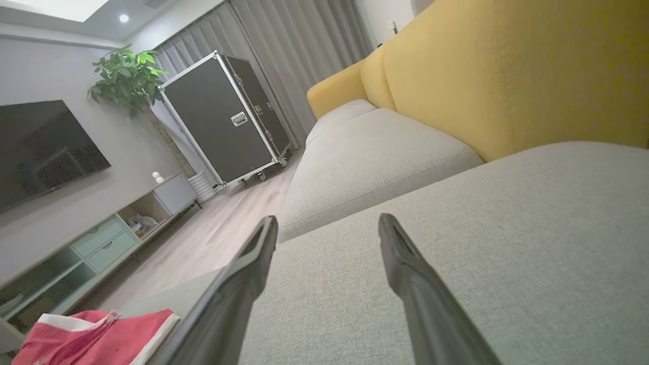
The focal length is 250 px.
Query: How much extra depth does the black wheeled case at <227, 121> have over the garment at <96, 335> (m)? Return JSON.
Result: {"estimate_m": 2.17}
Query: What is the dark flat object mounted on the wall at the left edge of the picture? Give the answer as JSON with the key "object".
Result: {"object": "television"}
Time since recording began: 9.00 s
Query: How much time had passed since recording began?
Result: 9.00 s
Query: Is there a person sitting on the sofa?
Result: No, nobody is sitting on the sofa.
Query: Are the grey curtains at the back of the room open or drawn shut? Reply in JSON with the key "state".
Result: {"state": "drawn shut"}
